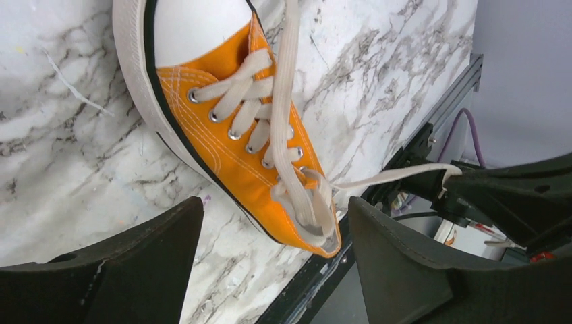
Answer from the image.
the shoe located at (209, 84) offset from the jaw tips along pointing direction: 0.05 metres
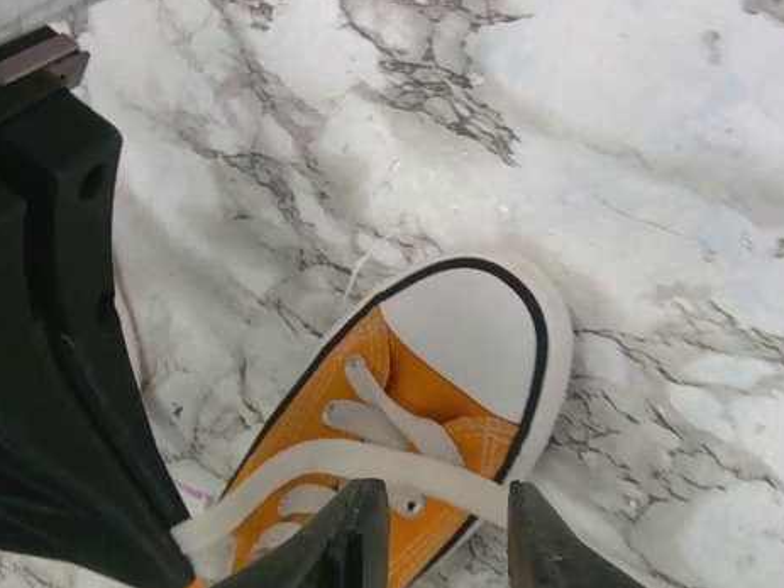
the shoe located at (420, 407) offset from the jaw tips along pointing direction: 0.07 metres
